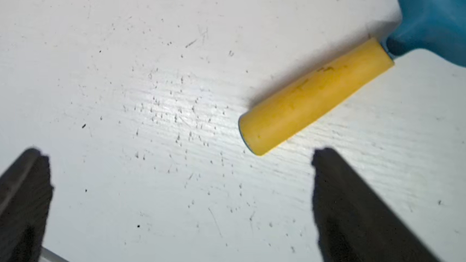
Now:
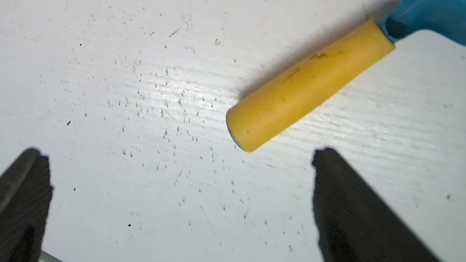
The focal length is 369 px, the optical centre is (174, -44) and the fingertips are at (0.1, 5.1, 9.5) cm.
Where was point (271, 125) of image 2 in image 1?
[280, 131]
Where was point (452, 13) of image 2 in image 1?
[445, 35]
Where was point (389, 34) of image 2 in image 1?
[389, 51]
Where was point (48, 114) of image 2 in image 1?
[64, 117]
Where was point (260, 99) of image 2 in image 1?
[270, 107]
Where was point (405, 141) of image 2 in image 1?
[400, 150]
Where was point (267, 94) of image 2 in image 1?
[277, 102]
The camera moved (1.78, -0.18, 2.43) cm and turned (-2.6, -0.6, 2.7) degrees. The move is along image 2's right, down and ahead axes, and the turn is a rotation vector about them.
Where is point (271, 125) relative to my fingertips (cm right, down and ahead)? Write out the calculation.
Same point in image 1: (280, 131)
Lens distortion: small
Corrected for the turn = (280, 131) rotated by (2.6, 0.6, -2.7) degrees = (290, 106)
Shift in x = 290 − 271 = 19 px
Pixels from centre = 290 − 174 = 116 px
Depth = (focal length × move right − pixels from centre × move ahead) / shift = (369 × 1.78 − 116 × 2.43) / 19 = (656.82 − 281.88) / 19 = 374.94 / 19 = 19.7 cm
Right of the camera ≈ 5.2 cm
Down from the camera ≈ 8.4 cm
From the fingertips = (right, down, depth) − fingertips = (5.2, 8.4, 19.7) − (0.1, 5.1, 9.5) = (5.1, 3.3, 10.2) cm
Between the fingers? no
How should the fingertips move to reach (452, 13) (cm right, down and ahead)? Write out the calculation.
Same point in image 1: (445, 35)
Lens distortion: small
Corrected for the turn = (445, 35) rotated by (2.6, 0.6, -2.7) degrees = (452, 5)
Shift in y = 5 − 13 = -8 px, too small to triangulate
Depth by eye ≈ 17.7 cm
Right of the camera = (x − centre x) × depth / focal length = (452 − 174) × 17.7 / 369 = 13.3 cm
Down from the camera = (y − centre y) × depth / focal length = (13 − (-44)) × 17.7 / 369 = 2.7 cm
From the fingertips = (right, down, depth) − fingertips = (13.3, 2.7, 17.7) − (0.1, 5.1, 9.5) = (13.2, -2.4, 8.2) cm
Between the fingers? no
